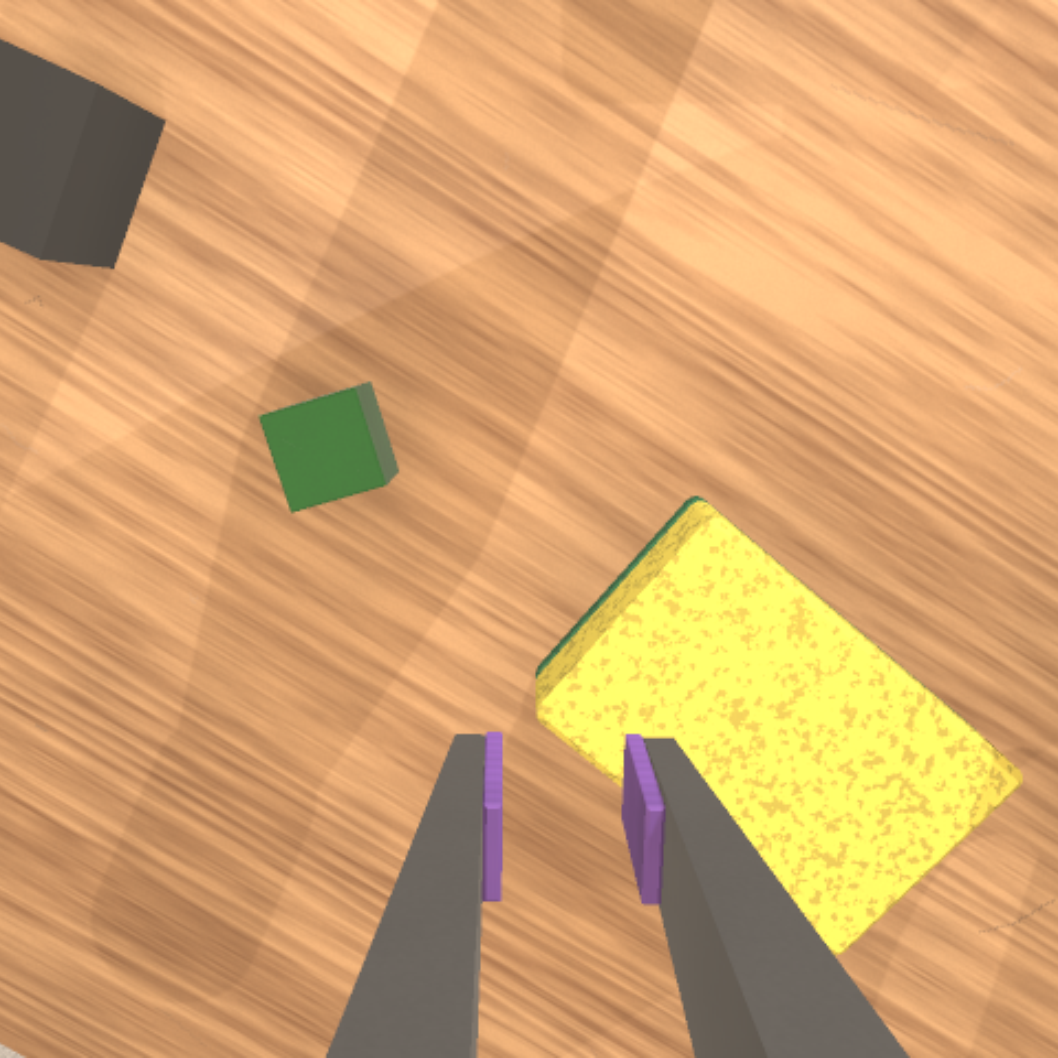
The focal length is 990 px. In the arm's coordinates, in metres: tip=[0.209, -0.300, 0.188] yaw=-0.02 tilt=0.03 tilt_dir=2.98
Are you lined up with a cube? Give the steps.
Cube: at (329, 446)
Spot straight below the gripper: (550, 588)
Gap right in the image: about -0.050 m
Gap up in the image: about 0.037 m
Image right, in the arm's axes = (cos(yaw), sin(yaw)) = (cos(-0.02), sin(-0.02)) = (1.000, -0.020)
Image up, in the arm's axes = (-sin(yaw), cos(yaw)) = (0.020, 1.000)
Move = gap right * image right + gap up * image up = -0.050 * (1.000, -0.020) + 0.037 * (0.020, 1.000) = (-0.049, 0.038) m
Target = tip + move = (0.209, -0.300) + (-0.049, 0.038) = (0.160, -0.262) m
Length of the move = sqrt((-0.049)^2 + 0.038^2) = 0.062 m
Lined up (within 0.02 m)? 0.062 >= 0.02, so no
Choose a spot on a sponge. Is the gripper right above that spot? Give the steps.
Sponge: at (774, 719)
Spot straight below the gripper: (550, 588)
Gap right in the image: about 0.049 m
Gap up in the image: about -0.021 m
Image right, in the arm's axes = (cos(yaw), sin(yaw)) = (cos(-0.02), sin(-0.02)) = (1.000, -0.020)
Image up, in the arm's axes = (-sin(yaw), cos(yaw)) = (0.020, 1.000)
Move = gap right * image right + gap up * image up = 0.049 * (1.000, -0.020) + (-0.021) * (0.020, 1.000) = (0.049, -0.022) m
Target = tip + move = (0.209, -0.300) + (0.049, -0.022) = (0.258, -0.322) m
Length of the move = sqrt(0.049^2 + (-0.022)^2) = 0.054 m
Lined up (within 0.02 m)? 0.054 >= 0.02, so no
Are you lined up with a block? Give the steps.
Block: at (16, 146)
Spot straight below the gripper: (550, 588)
Gap right in the image: about -0.107 m
Gap up in the image: about 0.097 m
Image right, in the arm's axes = (cos(yaw), sin(yaw)) = (cos(-0.02), sin(-0.02)) = (1.000, -0.020)
Image up, in the arm's axes = (-sin(yaw), cos(yaw)) = (0.020, 1.000)
Move = gap right * image right + gap up * image up = -0.107 * (1.000, -0.020) + 0.097 * (0.020, 1.000) = (-0.105, 0.099) m
Target = tip + move = (0.209, -0.300) + (-0.105, 0.099) = (0.104, -0.201) m
Length of the move = sqrt((-0.105)^2 + 0.099^2) = 0.144 m
Lined up (within 0.02 m)? 0.144 >= 0.02, so no
